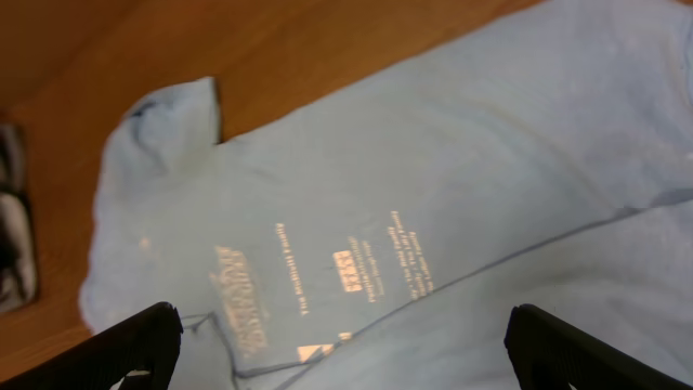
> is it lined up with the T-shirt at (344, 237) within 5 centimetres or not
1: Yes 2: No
2: No
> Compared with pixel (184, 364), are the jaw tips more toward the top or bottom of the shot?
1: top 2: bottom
1: top
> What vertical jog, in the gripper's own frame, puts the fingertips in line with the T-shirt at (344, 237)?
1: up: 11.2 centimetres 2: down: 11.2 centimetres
2: down: 11.2 centimetres
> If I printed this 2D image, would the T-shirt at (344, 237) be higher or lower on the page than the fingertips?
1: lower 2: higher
2: higher
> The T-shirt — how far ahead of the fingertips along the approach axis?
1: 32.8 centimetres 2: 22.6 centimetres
2: 22.6 centimetres
